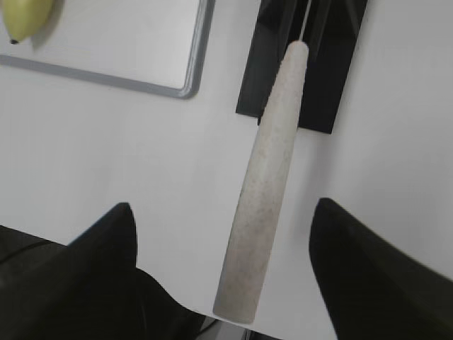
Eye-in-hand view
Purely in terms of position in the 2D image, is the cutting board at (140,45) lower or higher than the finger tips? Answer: Higher
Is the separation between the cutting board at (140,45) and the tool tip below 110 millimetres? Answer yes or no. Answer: No
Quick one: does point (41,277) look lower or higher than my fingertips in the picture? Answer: Lower
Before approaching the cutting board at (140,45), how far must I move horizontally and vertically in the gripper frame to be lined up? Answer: 67 millimetres left, 37 millimetres up
